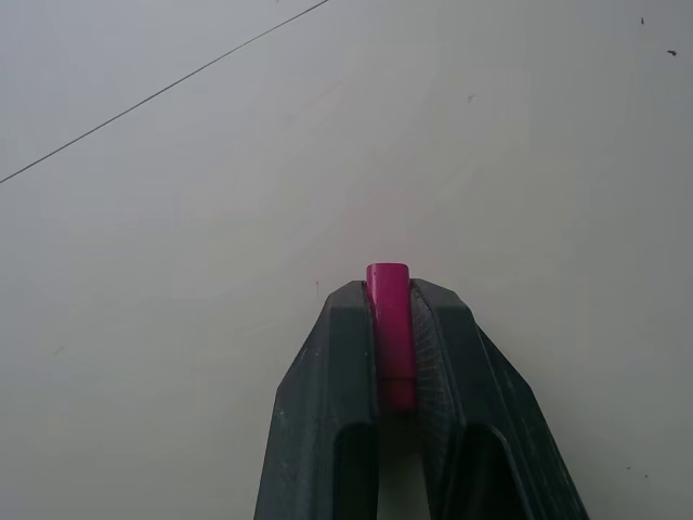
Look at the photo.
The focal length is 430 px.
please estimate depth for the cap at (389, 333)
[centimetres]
~8.6cm
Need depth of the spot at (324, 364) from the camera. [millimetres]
~67mm
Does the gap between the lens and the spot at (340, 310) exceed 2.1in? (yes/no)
yes
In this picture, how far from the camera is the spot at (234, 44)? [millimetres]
~153mm
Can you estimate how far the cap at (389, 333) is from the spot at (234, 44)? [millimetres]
~125mm
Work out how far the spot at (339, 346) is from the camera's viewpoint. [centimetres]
~6.9cm
